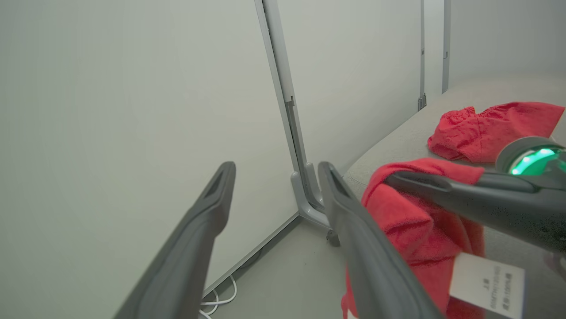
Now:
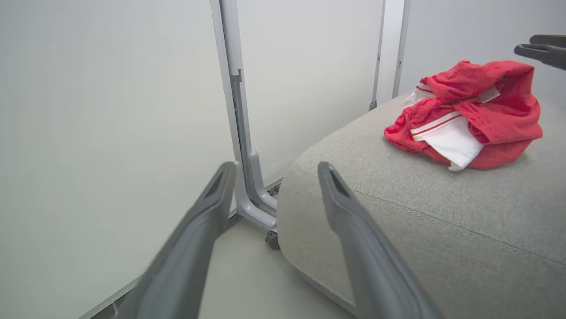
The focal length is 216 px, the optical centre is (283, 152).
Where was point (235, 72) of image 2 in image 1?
[288, 99]
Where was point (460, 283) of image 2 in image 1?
hidden
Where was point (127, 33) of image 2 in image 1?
[213, 89]
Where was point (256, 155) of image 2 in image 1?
[311, 164]
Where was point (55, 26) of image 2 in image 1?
[170, 95]
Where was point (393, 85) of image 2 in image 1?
[442, 78]
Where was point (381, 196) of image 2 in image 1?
hidden
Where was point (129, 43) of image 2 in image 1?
[215, 96]
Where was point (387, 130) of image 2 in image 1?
[430, 139]
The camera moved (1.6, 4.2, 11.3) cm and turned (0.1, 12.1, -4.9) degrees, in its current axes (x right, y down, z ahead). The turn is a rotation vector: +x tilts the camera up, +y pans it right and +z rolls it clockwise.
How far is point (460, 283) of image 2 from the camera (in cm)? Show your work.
In image 1: hidden, so can't triangulate
Estimated depth ≈ 24.4 cm
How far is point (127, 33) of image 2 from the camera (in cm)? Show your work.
In image 1: (213, 89)
Lens distortion: too large to triangulate
Estimated depth ≈ 39.0 cm
